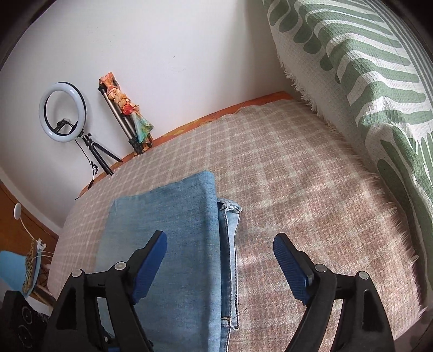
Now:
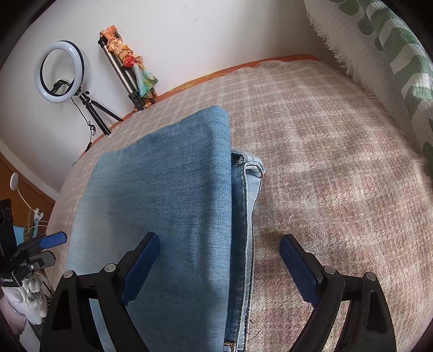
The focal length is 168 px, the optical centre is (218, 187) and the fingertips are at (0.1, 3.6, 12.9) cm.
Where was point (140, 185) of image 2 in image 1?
[158, 223]
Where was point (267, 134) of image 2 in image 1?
[244, 180]
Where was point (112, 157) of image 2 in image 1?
[128, 201]
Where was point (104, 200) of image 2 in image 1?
[128, 234]
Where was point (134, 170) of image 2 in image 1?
[151, 213]
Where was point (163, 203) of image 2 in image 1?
[176, 235]
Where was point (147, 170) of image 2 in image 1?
[162, 213]
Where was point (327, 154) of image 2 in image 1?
[286, 191]
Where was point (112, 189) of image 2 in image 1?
[132, 226]
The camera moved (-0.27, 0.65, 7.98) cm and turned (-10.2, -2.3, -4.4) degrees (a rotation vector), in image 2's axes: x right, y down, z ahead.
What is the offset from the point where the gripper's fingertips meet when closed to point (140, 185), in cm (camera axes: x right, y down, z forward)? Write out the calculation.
Same point in image 1: (158, 223)
Lens distortion: small
With the camera's turn undone = (158, 223) rotated by (10.2, 2.3, 4.4) degrees = (165, 188)
Parallax in x = 165 - 140 = 25 px
Pixels from centre = 165 - 218 = -53 px
Depth = (focal length * move right - pixels from centre * move ahead) / parallax = (168 * (-0.27) - (-53) * 7.98) / 25 = (-45.36 - (-422.94)) / 25 = 377.58 / 25 = 15.1 cm
Right of the camera ≈ -7.6 cm
Down from the camera ≈ -0.2 cm
Offset = (right, down, depth) - fingertips = (-7.6, -0.2, 15.1) - (0.1, 3.6, 12.9) = (-7.7, -3.8, 2.2) cm
Between the fingers? no
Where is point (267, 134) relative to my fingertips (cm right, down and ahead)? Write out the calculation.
Same point in image 1: (244, 180)
Lens distortion: too large to triangulate
Depth by eye ≈ 18.1 cm
Right of the camera ≈ 5.7 cm
Down from the camera ≈ -6.2 cm
Offset = (right, down, depth) - fingertips = (5.7, -6.2, 18.1) - (0.1, 3.6, 12.9) = (5.6, -9.8, 5.2) cm
Between the fingers? no
